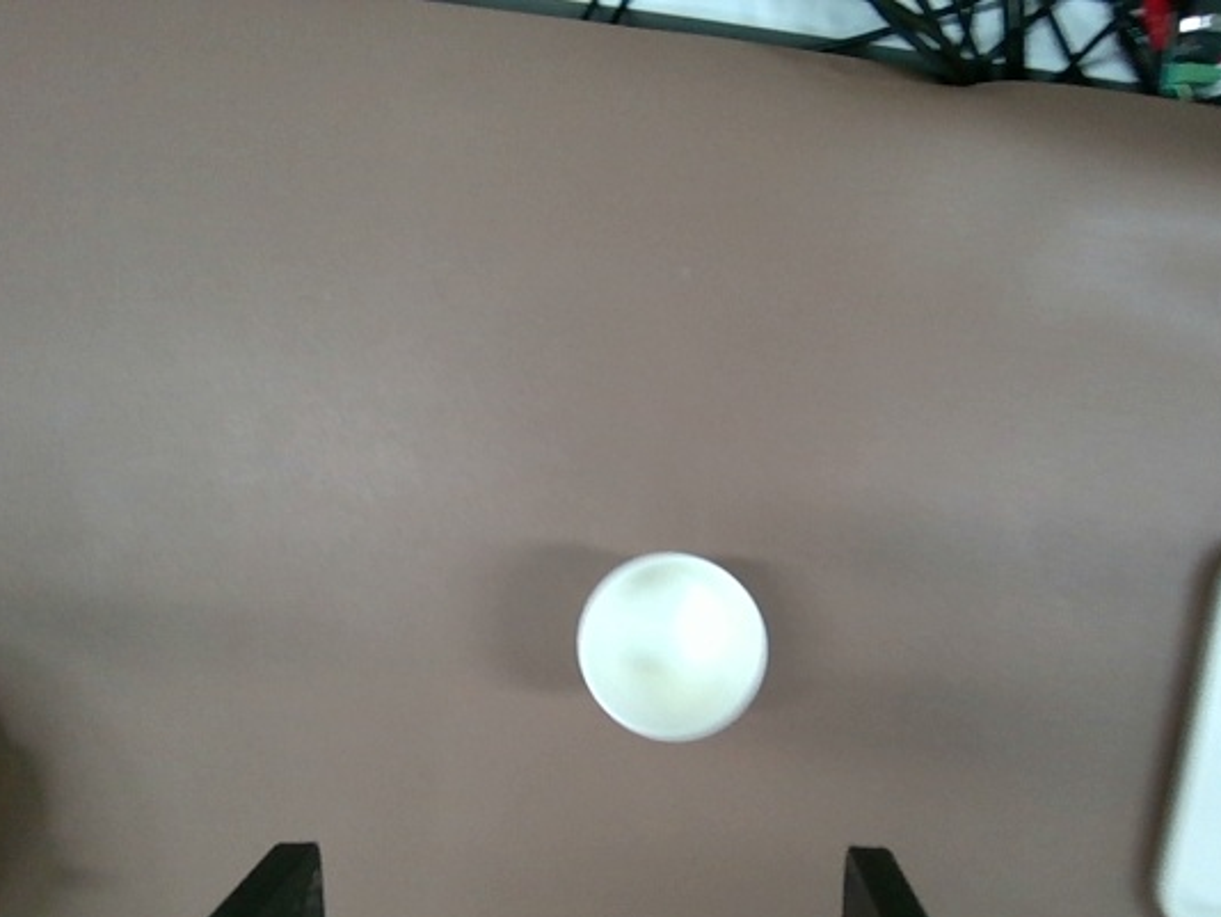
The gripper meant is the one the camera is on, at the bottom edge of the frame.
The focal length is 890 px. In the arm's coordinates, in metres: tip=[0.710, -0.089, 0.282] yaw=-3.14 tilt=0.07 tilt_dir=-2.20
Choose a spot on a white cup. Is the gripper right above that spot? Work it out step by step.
White cup: pixel (673, 639)
Spot straight below the gripper: (594, 692)
Offset right in the image ≈ 0.033 m
Offset up in the image ≈ 0.021 m
Image right, in the arm's axes = (cos(yaw), sin(yaw)) = (cos(-3.14), sin(-3.14)) = (-1.000, -0.002)
Image up, in the arm's axes = (-sin(yaw), cos(yaw)) = (0.002, -1.000)
Move = offset right × image right + offset up × image up = 0.033 × (-1.000, -0.002) + 0.021 × (0.002, -1.000) = (-0.033, -0.021) m
Target = tip + move = (0.710, -0.089) + (-0.033, -0.021) = (0.677, -0.110) m
Distance to move = √((-0.033)² + (-0.021)²) = 0.039 m
Lined up (within 0.02 m)? 0.039 ≥ 0.02, so no
